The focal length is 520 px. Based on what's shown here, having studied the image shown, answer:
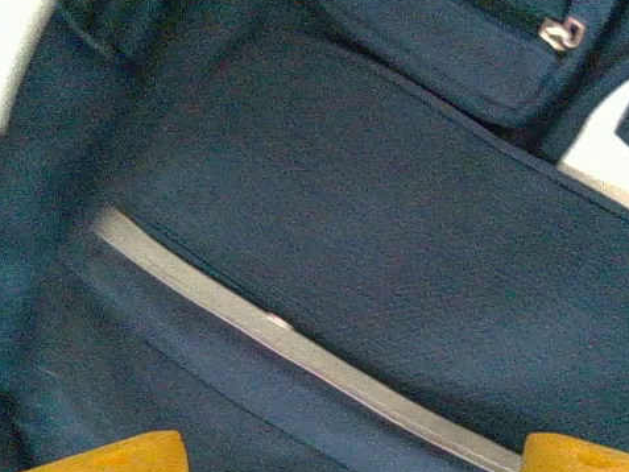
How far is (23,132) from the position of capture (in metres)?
0.214

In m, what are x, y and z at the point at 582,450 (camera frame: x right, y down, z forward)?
(0.042, 0.034, 0.078)

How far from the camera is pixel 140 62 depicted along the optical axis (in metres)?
0.218

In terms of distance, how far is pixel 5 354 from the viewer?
0.214m

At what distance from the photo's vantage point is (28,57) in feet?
0.737

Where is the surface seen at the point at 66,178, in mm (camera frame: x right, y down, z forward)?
(-98, -23, 214)

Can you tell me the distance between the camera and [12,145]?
0.214 m

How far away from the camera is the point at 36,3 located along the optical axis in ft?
0.754

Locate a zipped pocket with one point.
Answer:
(452, 28)

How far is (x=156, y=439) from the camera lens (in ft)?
0.275

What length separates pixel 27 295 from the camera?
21.2 cm
